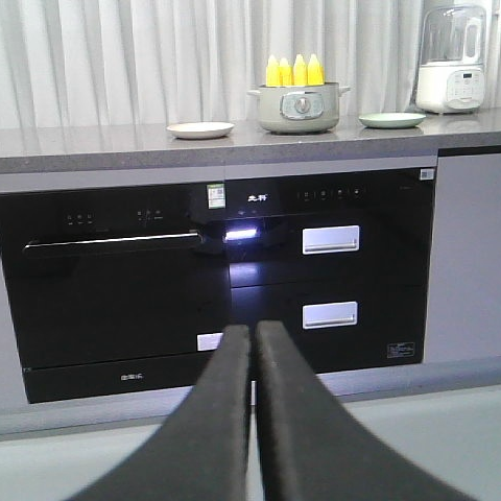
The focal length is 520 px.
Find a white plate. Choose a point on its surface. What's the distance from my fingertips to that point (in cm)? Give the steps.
Where the fingertips would meet: at (251, 358), depth ≈ 12.0 cm
White plate: at (187, 133), depth ≈ 144.3 cm
Forward = object depth - fingertip depth = 144.3 - 12.0 = 132.3 cm
Right of the fingertips ≈ -17.6 cm
Down from the fingertips ≈ -30.0 cm
Straight-line distance = √(forward² + right² + down²) = √(132.3² + (-17.6)² + (-30.0)²) = 136.8 cm
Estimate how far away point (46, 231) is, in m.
1.34
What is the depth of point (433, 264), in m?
1.52
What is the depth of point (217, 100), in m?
1.90
